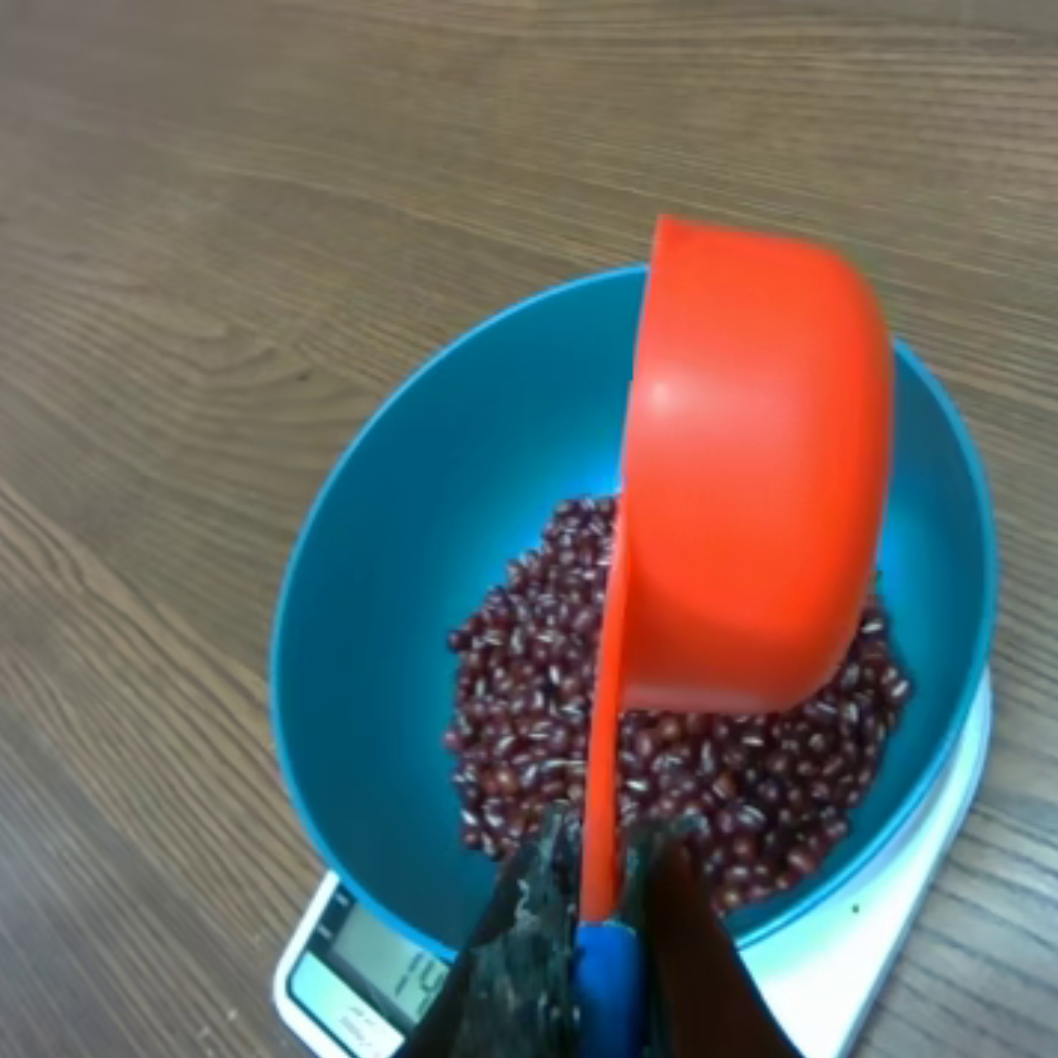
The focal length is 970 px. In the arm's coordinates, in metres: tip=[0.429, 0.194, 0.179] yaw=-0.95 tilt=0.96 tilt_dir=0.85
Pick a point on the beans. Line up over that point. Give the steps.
Beans: at (693, 756)
Going straight down, the gripper lands at: (833, 984)
Error right in the picture ≈ -0.023 m
Error up in the picture ≈ 0.046 m
Picture right, in the arm's axes = (cos(yaw), sin(yaw)) = (cos(-0.95), sin(-0.95)) = (0.582, -0.813)
Picture up, in the arm's axes = (-sin(yaw), cos(yaw)) = (0.813, 0.582)
Move = error right × picture right + error up × picture up = -0.023 × (0.582, -0.813) + 0.046 × (0.813, 0.582) = (0.024, 0.045) m
Target = tip + move = (0.429, 0.194) + (0.024, 0.045) = (0.453, 0.239) m
Distance to move = √(0.024² + 0.045²) = 0.051 m
Already lined up (within 0.02 m)? 0.051 ≥ 0.02, so no
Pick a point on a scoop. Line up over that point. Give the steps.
Scoop: at (756, 462)
Going straight down, the gripper lands at: (833, 984)
Error right in the picture ≈ 0.020 m (measured parallel to the ground, though from here the point appears left of the landing spot)
Error up in the picture ≈ 0.033 m
Picture right, in the arm's axes = (cos(yaw), sin(yaw)) = (cos(-0.95), sin(-0.95)) = (0.582, -0.813)
Picture up, in the arm's axes = (-sin(yaw), cos(yaw)) = (0.813, 0.582)
Move = error right × picture right + error up × picture up = 0.020 × (0.582, -0.813) + 0.033 × (0.813, 0.582) = (0.038, 0.003) m
Target = tip + move = (0.429, 0.194) + (0.038, 0.003) = (0.467, 0.197) m
Distance to move = √(0.038² + 0.003²) = 0.038 m
Already lined up (within 0.02 m)? 0.038 ≥ 0.02, so no
